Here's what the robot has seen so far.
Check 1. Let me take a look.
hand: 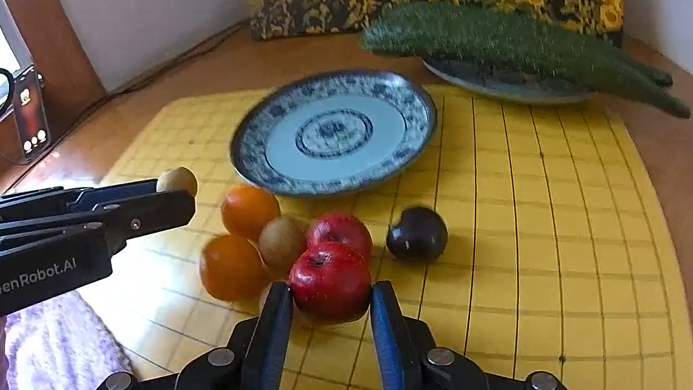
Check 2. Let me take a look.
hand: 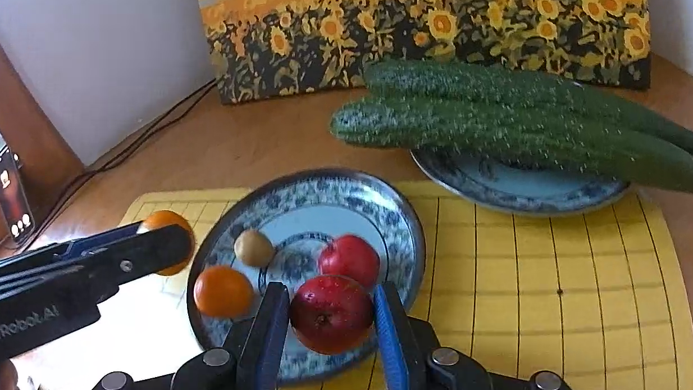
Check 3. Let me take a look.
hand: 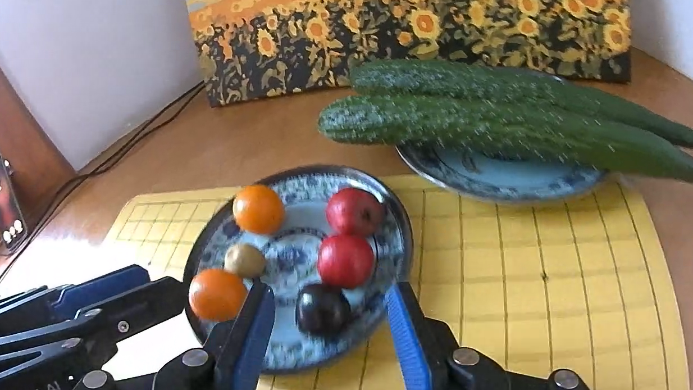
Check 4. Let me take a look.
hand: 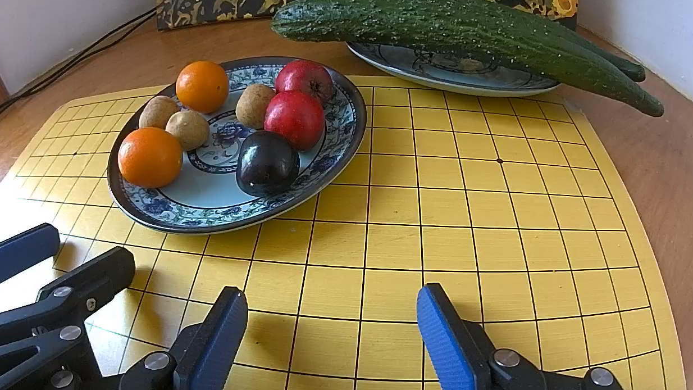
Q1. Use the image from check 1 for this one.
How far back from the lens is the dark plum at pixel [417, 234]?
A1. approx. 6.1 in

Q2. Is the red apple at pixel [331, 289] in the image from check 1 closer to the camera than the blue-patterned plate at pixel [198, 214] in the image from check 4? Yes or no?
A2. yes

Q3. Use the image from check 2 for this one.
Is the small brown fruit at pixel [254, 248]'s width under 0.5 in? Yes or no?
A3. no

